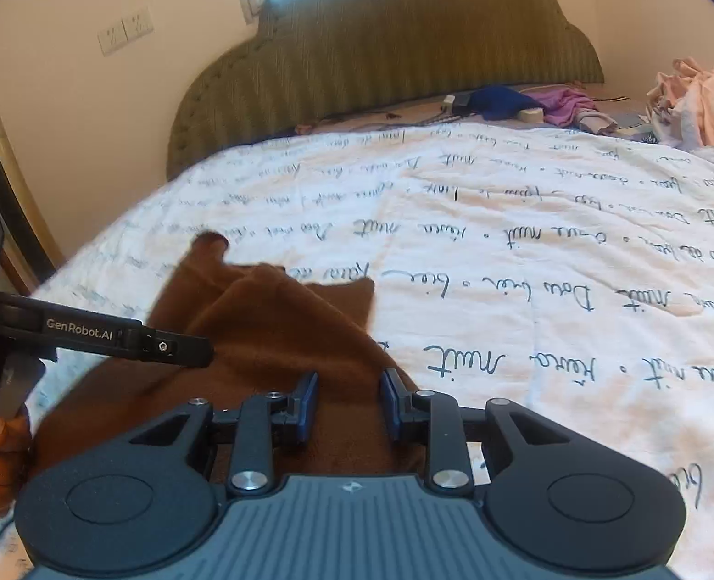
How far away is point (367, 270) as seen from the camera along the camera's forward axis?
26.5 centimetres

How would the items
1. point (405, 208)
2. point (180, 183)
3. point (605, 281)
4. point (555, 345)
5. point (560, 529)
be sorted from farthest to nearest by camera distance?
point (180, 183) → point (405, 208) → point (605, 281) → point (555, 345) → point (560, 529)

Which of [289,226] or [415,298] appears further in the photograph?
[289,226]

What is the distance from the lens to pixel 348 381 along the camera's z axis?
14.1 cm

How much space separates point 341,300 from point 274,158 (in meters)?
0.373

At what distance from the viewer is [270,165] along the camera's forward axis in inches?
18.91

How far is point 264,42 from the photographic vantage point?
79.6cm

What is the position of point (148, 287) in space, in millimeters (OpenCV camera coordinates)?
(-223, -5, 321)

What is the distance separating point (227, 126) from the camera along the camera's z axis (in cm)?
88.9

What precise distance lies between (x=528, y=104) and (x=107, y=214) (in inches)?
49.83

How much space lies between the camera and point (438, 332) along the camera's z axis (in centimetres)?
20.6

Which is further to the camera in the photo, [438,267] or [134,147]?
[134,147]

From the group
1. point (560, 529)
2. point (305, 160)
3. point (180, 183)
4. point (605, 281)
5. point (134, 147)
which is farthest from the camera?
point (134, 147)

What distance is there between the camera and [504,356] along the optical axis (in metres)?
0.181

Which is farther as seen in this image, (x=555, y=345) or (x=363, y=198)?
(x=363, y=198)

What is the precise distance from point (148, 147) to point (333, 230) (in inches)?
34.91

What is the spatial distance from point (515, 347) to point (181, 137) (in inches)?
40.49

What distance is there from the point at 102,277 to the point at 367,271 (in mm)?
342

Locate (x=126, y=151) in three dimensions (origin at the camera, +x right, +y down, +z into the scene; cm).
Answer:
(-69.7, -42.8, 80.9)

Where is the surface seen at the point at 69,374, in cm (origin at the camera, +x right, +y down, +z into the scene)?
(-27.2, 7.7, 23.3)

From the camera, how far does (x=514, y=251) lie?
250 millimetres

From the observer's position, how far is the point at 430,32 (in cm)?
93.6

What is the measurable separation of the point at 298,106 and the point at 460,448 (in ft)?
3.533
